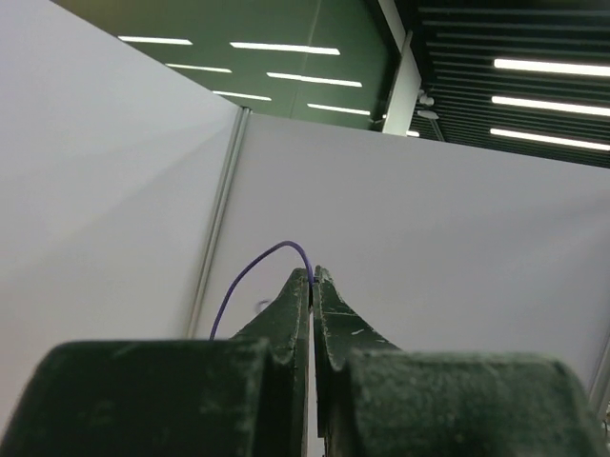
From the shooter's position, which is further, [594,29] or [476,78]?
[476,78]

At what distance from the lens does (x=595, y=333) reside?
2.458 feet

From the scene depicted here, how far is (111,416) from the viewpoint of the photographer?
3.0cm

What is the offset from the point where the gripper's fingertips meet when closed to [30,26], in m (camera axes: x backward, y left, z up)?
(-0.477, 0.476, 0.364)

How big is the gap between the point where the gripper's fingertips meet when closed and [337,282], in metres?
0.86

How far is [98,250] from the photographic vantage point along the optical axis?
2.762 ft

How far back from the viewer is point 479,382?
32 mm

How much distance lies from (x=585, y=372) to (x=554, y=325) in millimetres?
104

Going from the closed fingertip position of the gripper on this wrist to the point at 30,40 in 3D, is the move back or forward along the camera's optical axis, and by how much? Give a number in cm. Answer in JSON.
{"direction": "forward", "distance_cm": 48.3}

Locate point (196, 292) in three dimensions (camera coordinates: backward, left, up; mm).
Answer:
(-1172, 356, -201)

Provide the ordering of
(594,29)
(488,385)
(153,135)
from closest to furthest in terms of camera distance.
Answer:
(488,385)
(153,135)
(594,29)

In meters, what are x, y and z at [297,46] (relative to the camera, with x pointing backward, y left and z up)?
(-1.805, 0.058, 0.893)

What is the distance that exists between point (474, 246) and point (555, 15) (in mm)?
2231

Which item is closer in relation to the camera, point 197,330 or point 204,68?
point 197,330

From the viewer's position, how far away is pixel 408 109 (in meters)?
3.34

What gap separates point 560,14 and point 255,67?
1.96m

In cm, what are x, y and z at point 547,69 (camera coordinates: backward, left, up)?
(-271.5, -175.5, 118.3)

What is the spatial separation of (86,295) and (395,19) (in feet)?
8.35

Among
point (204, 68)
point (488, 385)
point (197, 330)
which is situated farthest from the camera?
point (204, 68)

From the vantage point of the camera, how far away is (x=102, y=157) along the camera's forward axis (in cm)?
79.5

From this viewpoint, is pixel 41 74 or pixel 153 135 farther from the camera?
pixel 153 135

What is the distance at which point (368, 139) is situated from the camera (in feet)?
3.23

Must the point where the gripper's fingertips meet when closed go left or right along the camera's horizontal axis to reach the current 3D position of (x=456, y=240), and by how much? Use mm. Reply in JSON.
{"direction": "right", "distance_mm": 344}

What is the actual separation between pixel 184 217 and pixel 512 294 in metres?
0.85

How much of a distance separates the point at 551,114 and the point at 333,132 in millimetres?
3268

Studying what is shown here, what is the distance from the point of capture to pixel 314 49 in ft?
6.29

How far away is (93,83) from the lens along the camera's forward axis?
2.426 feet
